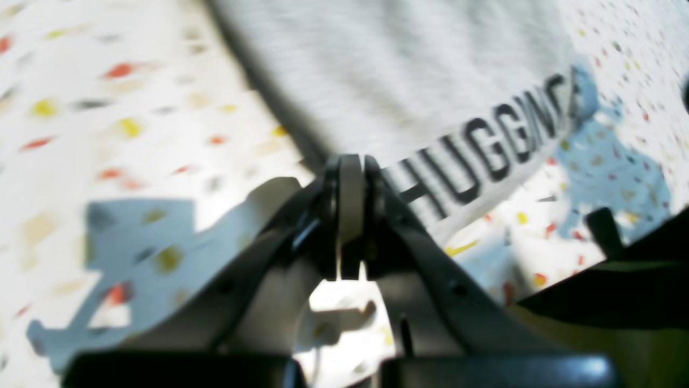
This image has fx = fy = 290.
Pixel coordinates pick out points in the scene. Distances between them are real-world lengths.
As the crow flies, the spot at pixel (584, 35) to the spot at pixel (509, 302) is 28.7 cm.
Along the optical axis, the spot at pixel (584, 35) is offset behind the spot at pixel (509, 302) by 10.1 cm.
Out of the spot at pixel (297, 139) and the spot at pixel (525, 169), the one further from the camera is the spot at pixel (525, 169).
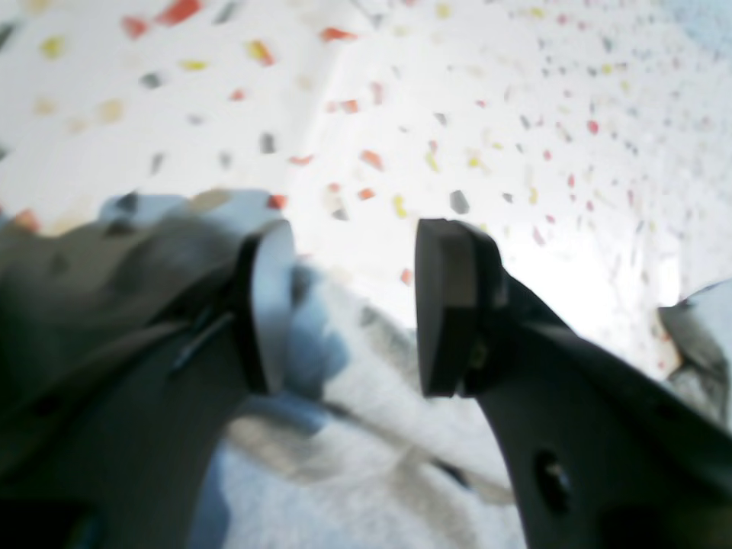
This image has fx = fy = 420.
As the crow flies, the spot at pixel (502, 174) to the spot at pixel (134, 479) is 24.0 cm.
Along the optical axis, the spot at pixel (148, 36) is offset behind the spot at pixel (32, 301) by 3.2 cm.
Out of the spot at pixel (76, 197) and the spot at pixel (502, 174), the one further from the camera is the spot at pixel (502, 174).
